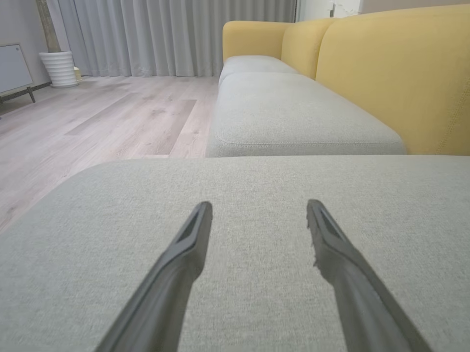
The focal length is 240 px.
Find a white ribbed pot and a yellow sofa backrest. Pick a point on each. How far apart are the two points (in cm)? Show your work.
White ribbed pot: at (57, 60), depth ≈ 258.6 cm
Yellow sofa backrest: at (455, 70), depth ≈ 55.9 cm
Offset in the image plane ≈ 294.4 cm
Depth offset = 258.6 - 55.9 = 202.7 cm
Distance = sqrt(offset in the image plane^2 + depth offset^2) = sqrt(294.4^2 + 202.7^2) = 357.4 cm
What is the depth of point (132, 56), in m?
3.313
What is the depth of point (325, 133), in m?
0.646
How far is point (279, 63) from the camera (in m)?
2.012
